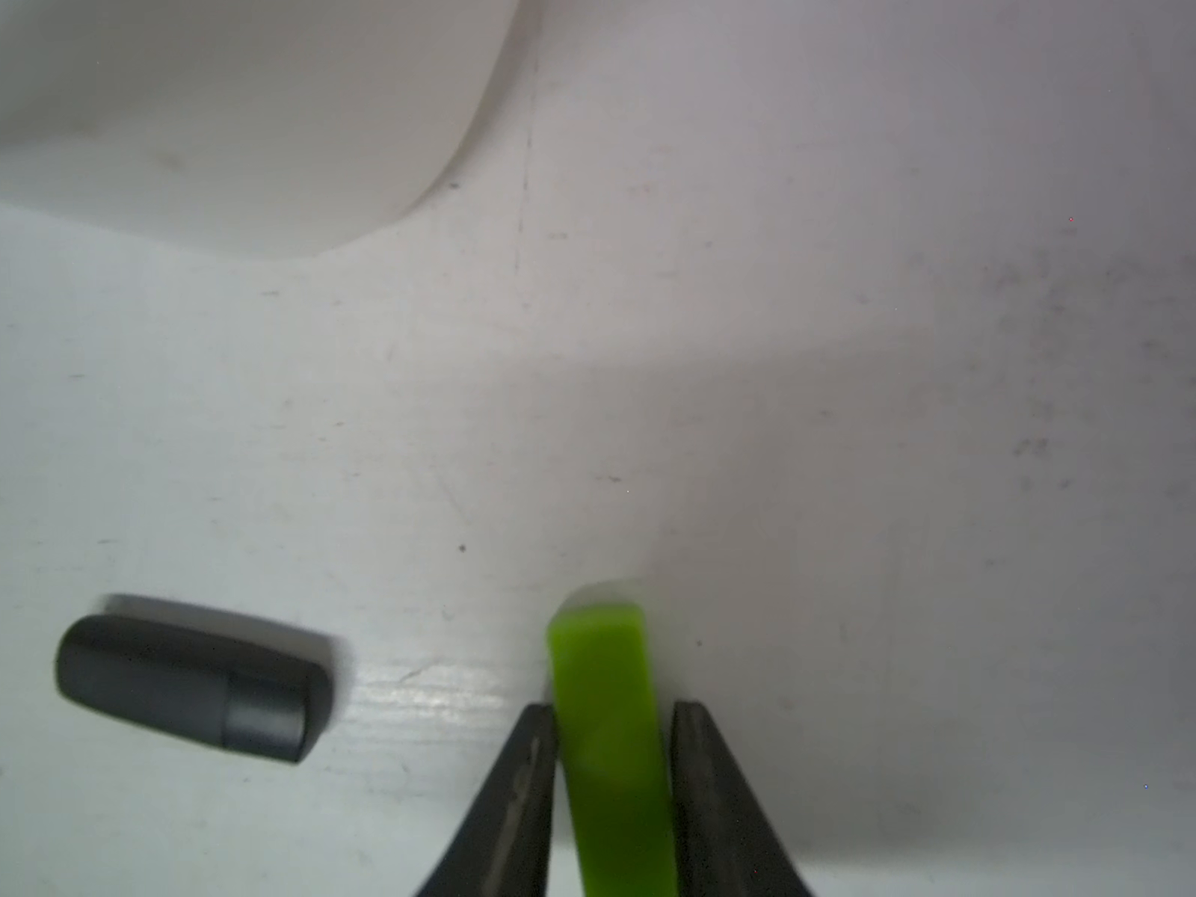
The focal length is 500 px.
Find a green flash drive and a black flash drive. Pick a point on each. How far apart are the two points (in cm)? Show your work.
Green flash drive: pixel (606, 659), depth: about 8.6 cm
Black flash drive: pixel (184, 682), depth: about 9.3 cm
Gap across the image: about 7.8 cm
Depth gap = 9.3 - 8.6 = 0.7 cm
Total distance = sqrt(gap across the image^2 + depth gap^2) = sqrt(7.8^2 + 0.7^2) = 7.8 cm
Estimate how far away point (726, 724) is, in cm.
9.5
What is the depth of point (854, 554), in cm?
9.0
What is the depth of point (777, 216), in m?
0.086
